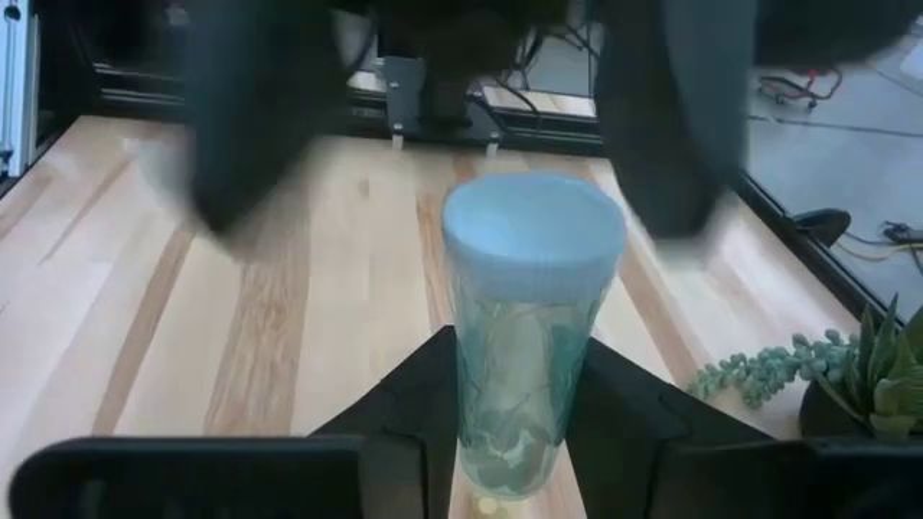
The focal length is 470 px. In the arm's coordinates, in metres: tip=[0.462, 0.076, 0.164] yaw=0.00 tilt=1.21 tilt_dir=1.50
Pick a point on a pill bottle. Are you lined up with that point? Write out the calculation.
Pill bottle: at (530, 346)
Spot straight below the gripper: (507, 341)
Error right in the image ~ -0.004 m
Error up in the image ~ -0.021 m
Image right, in the arm's axes = (cos(yaw), sin(yaw)) = (cos(0.00), sin(0.00)) = (1.000, 0.000)
Image up, in the arm's axes = (-sin(yaw), cos(yaw)) = (0.000, 1.000)
Move = error right * image right + error up * image up = -0.004 * (1.000, 0.000) + (-0.021) * (0.000, 1.000) = (-0.004, -0.021) m
Goal = tip + move = (0.462, 0.076) + (-0.004, -0.021) = (0.458, 0.055) m
Length of the move = sqrt((-0.004)**2 + (-0.021)**2) = 0.021 m
Lined up (within 0.02 m)? 0.021 >= 0.02, so no
